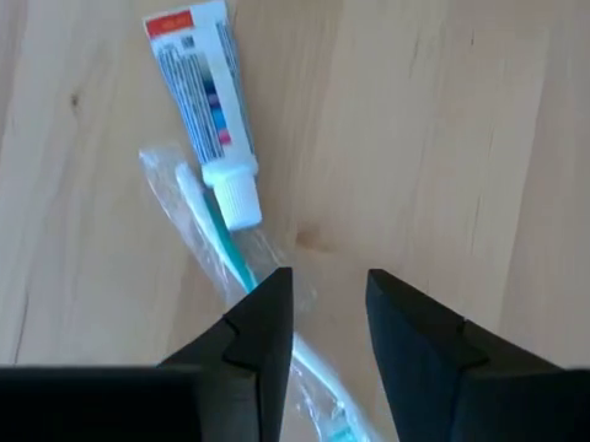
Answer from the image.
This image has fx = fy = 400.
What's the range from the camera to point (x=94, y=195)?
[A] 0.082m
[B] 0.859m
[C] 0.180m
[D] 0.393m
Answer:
C
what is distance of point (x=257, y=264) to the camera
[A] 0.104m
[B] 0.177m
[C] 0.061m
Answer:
B
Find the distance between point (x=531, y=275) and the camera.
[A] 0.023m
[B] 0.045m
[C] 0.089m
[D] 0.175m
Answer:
D
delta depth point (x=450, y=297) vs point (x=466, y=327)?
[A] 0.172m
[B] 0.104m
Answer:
B
